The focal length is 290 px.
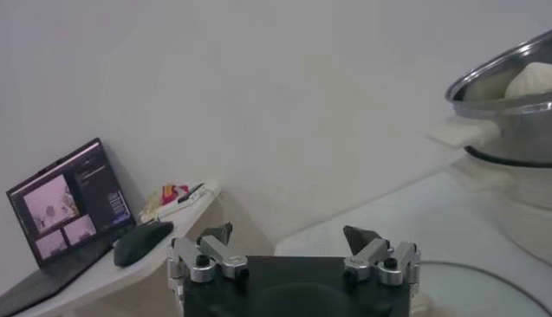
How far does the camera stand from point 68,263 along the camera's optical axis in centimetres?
66.8

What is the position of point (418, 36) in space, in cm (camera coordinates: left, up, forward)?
(-29.5, 25.0, 58.1)

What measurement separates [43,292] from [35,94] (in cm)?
50.8

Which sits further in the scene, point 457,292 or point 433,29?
point 433,29

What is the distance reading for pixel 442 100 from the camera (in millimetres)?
606

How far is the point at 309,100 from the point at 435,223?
35.5 cm

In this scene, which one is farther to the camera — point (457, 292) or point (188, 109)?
point (188, 109)

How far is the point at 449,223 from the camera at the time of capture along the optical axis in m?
0.479

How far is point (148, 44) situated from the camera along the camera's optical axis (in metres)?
0.671

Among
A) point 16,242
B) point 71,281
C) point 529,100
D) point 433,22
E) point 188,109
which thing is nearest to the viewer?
point 529,100

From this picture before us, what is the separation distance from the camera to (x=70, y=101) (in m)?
0.736

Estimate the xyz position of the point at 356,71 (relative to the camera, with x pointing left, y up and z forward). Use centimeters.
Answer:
(-17.5, 18.9, 61.8)

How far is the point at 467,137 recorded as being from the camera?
0.300 m

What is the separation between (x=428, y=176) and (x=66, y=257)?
3.062 feet

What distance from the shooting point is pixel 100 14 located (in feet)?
2.203

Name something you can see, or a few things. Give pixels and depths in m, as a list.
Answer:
- laptop [69, 203]: 0.768 m

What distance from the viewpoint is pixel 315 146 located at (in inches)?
26.48

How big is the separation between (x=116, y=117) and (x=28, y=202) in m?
0.373
